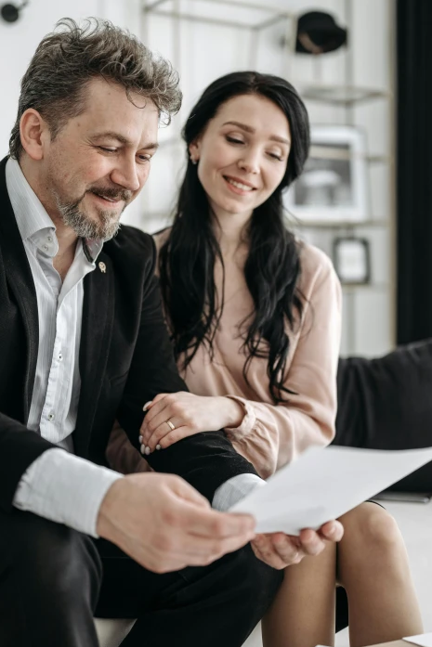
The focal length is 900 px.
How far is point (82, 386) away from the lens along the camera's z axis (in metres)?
1.48

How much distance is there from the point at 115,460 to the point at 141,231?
0.46m

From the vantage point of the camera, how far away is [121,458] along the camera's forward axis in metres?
1.78

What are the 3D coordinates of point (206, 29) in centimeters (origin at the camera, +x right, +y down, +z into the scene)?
(-4, -129, 394)

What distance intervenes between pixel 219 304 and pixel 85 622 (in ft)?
3.27

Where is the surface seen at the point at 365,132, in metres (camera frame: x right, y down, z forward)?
(0.72, -0.92, 4.31)

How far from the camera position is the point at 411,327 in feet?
13.8

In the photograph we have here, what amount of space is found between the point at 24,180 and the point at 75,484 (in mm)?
580

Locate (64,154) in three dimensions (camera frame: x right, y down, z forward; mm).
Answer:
(-235, -263, 1401)

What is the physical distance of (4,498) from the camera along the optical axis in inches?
42.5

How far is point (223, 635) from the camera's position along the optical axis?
140 centimetres

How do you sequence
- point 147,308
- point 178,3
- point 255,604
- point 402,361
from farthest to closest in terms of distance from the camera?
point 178,3, point 402,361, point 147,308, point 255,604

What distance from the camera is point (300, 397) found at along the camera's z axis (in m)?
1.86

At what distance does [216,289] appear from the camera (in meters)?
1.96

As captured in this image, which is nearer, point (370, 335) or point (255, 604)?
point (255, 604)

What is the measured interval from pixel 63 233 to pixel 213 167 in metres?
0.58

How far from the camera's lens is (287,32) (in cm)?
401

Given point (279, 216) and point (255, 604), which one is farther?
point (279, 216)

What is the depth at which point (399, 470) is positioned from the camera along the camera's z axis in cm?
110

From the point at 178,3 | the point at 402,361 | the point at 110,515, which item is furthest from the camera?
the point at 178,3

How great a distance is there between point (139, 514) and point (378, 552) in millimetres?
492

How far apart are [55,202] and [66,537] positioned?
0.58 m

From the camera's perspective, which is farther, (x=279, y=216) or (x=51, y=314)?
(x=279, y=216)
